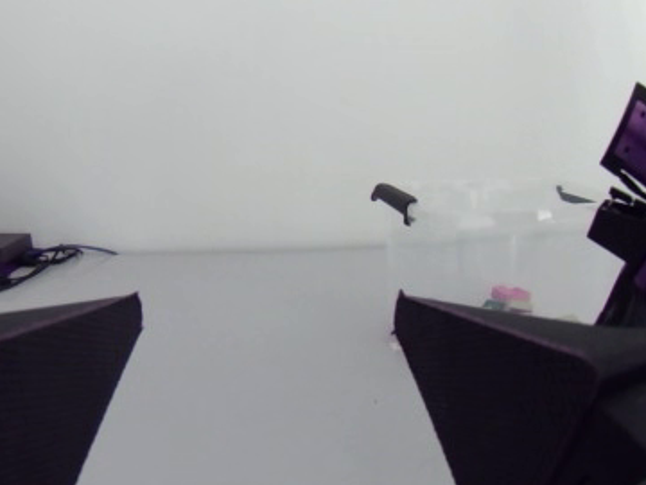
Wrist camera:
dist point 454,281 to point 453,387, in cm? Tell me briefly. Around 29 cm.
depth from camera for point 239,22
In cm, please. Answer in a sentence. Its depth is about 68 cm.
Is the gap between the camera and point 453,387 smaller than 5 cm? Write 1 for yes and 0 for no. 0
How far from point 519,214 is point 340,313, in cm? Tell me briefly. Around 29 cm.
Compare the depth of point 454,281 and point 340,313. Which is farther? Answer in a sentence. I'd go with point 340,313.
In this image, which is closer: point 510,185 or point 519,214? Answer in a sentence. Point 519,214 sits closer.
